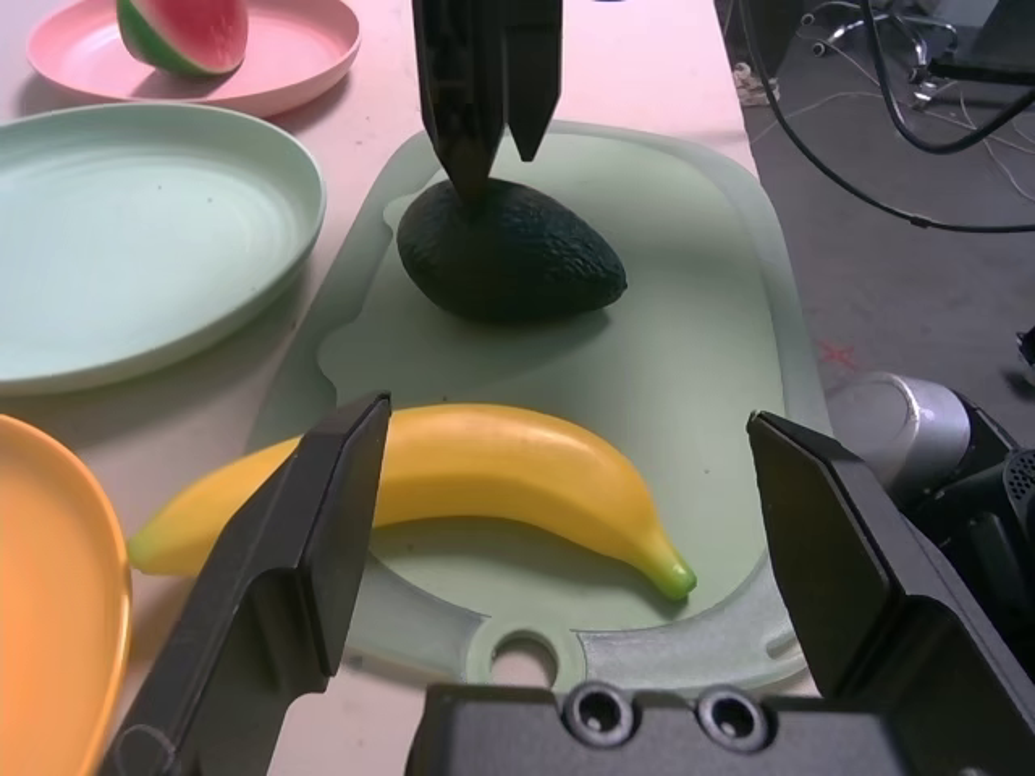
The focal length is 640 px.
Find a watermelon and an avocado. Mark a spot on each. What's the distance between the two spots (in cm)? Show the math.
Watermelon: at (181, 36), depth ~ 34.4 cm
Avocado: at (508, 259), depth ~ 23.7 cm
Difference across the image ~ 23.1 cm
Depth difference = 34.4 - 23.7 = 10.7 cm
Distance = sqrt(difference across the image**2 + depth difference**2) = sqrt(23.1**2 + 10.7**2) = 25.5 cm
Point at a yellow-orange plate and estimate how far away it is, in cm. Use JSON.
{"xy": [62, 553], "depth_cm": 18.0}
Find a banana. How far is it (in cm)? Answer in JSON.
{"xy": [529, 468], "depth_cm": 18.3}
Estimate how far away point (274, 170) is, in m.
0.317
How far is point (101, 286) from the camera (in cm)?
26.6
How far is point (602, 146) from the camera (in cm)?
37.3
